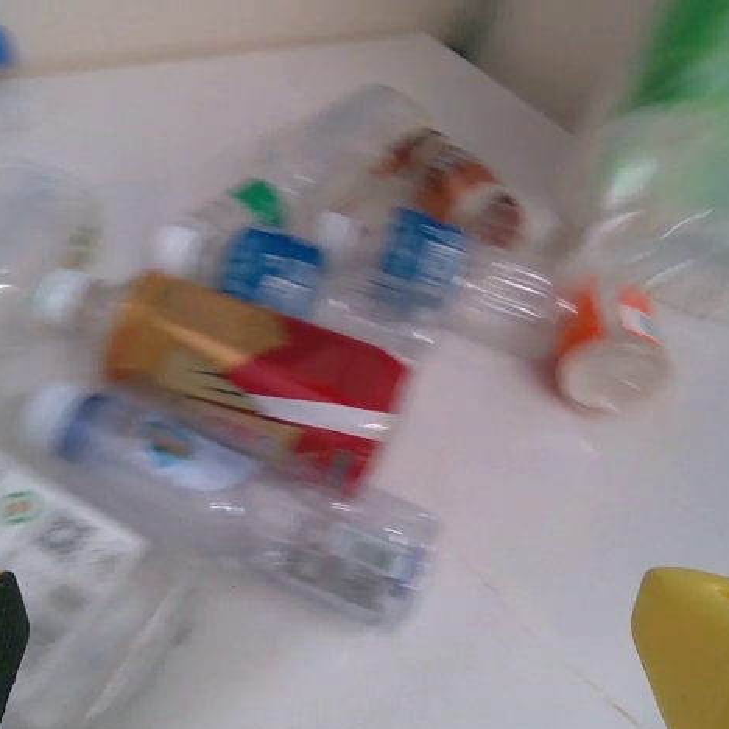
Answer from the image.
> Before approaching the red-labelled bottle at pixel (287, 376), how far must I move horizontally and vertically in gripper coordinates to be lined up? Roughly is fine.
Left by 1in, down by 2in
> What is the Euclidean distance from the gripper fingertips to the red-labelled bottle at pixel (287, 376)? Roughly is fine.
7in
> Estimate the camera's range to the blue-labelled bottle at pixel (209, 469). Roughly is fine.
12in
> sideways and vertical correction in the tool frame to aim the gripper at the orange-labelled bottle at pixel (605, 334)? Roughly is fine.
Right by 6in, down by 2in
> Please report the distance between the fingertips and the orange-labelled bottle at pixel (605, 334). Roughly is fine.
12in
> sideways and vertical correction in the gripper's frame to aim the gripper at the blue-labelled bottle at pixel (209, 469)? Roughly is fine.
Left by 2in, down by 4in
